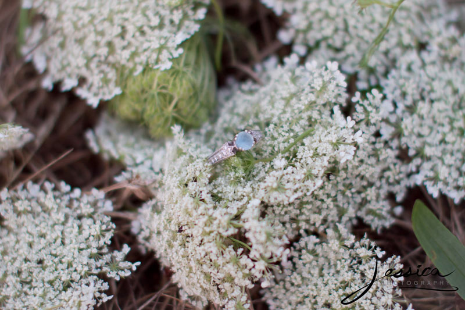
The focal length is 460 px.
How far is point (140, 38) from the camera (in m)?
0.167
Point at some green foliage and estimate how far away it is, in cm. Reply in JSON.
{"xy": [171, 92], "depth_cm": 16.6}
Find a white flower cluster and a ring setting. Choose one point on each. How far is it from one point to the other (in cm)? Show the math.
White flower cluster: pixel (248, 185), depth ≈ 14.3 cm
Ring setting: pixel (236, 145), depth ≈ 14.4 cm
Gap in the image plane ≈ 1.3 cm
Depth gap = 14.4 - 14.3 = 0.1 cm
Straight-line distance = √(gap in the image plane² + depth gap²) = √(1.3² + 0.1²) = 1.3 cm
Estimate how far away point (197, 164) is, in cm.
14.6
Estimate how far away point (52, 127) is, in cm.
19.7
